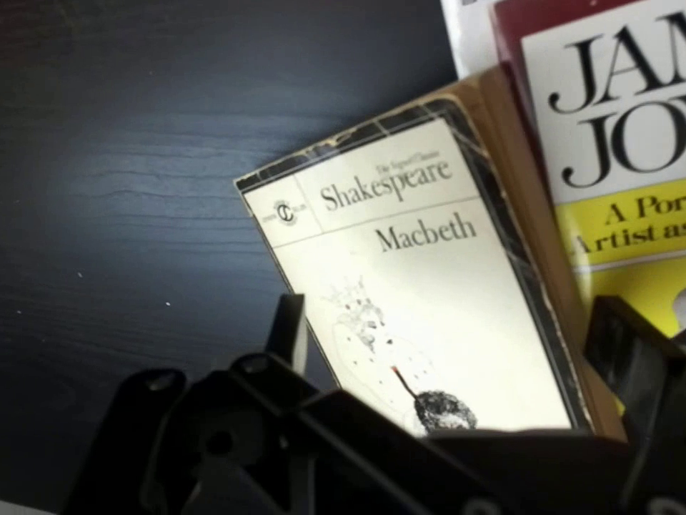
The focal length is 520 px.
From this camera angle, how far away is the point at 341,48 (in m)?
0.18

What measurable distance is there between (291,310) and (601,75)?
108 mm

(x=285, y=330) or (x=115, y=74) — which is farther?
(x=115, y=74)

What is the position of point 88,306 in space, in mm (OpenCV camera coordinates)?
(-130, 25, 269)

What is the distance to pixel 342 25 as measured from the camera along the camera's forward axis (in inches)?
7.14

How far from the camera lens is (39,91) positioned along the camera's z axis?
0.742 ft

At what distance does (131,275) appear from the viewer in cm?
25.3

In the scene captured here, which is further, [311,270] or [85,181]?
[85,181]

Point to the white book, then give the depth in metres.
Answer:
(471, 31), 0.168 metres

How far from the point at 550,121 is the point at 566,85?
0.41 inches

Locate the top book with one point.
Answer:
[414, 275]

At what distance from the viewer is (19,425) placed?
32.3 cm

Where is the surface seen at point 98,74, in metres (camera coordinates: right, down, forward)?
(-0.100, -0.075, 0.215)

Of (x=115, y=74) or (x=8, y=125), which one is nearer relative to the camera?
(x=115, y=74)

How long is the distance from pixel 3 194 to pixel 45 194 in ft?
0.08

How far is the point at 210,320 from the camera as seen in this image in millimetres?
250

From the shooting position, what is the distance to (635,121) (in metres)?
0.15

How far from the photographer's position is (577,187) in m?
0.16

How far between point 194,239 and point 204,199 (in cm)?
2.1
